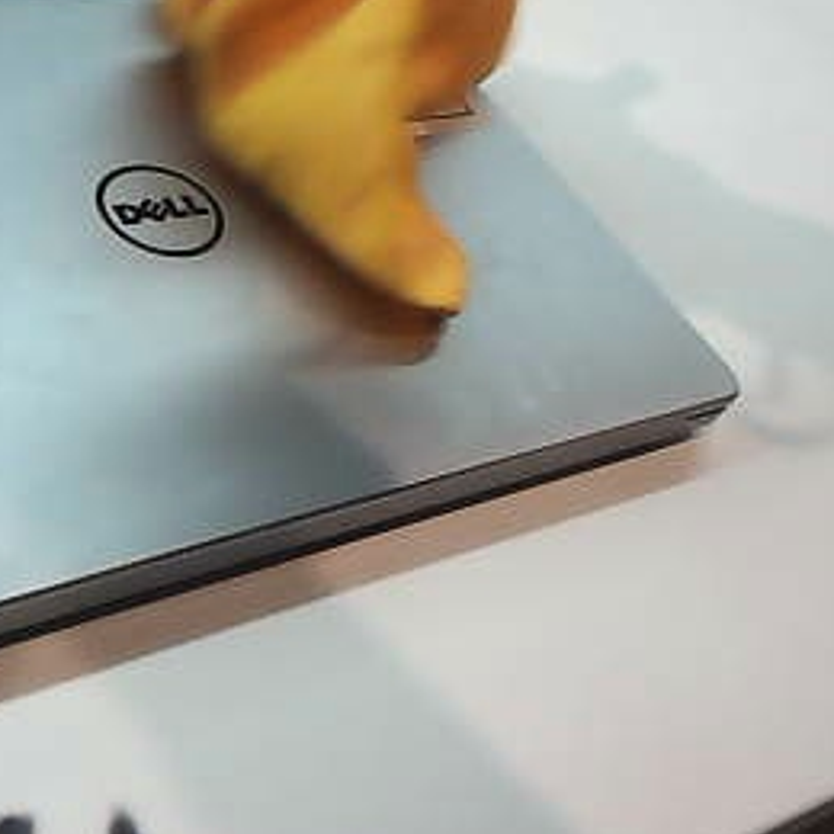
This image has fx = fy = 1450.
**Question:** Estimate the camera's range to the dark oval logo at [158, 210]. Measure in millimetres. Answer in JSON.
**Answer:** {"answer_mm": 443}

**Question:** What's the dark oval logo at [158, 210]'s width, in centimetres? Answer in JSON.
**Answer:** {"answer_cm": 3.8}

